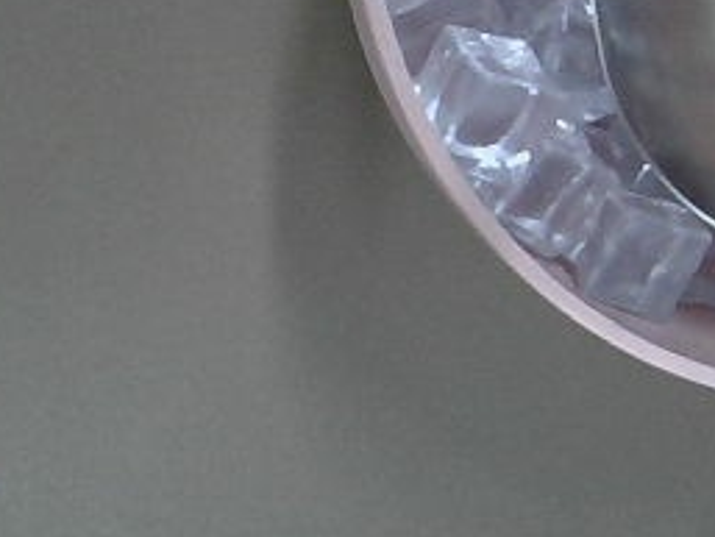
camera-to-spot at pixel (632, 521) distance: 35.4 cm.
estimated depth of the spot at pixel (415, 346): 33.1 cm.
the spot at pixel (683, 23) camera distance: 25.1 cm.
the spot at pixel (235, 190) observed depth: 31.4 cm.
